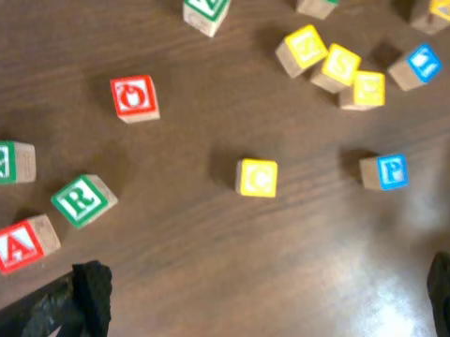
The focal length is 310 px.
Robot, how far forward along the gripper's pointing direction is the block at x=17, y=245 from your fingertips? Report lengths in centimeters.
roughly 10.1 cm
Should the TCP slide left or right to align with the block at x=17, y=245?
left
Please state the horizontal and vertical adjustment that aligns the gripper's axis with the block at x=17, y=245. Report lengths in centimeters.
17.7 cm to the left, 7.5 cm down
